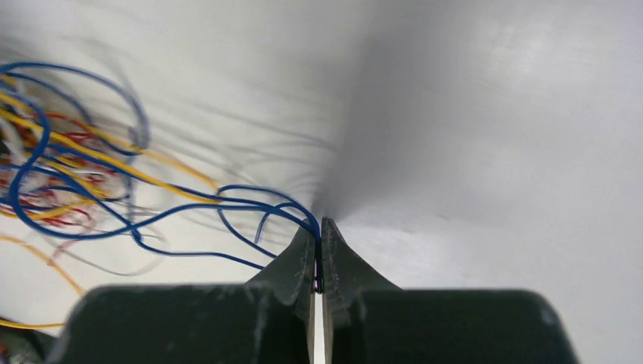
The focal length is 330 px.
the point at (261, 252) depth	17.7cm
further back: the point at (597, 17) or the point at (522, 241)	the point at (522, 241)
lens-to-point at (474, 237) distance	13.8cm
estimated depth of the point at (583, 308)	14.2cm
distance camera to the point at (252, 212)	16.3cm
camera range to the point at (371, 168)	13.3cm
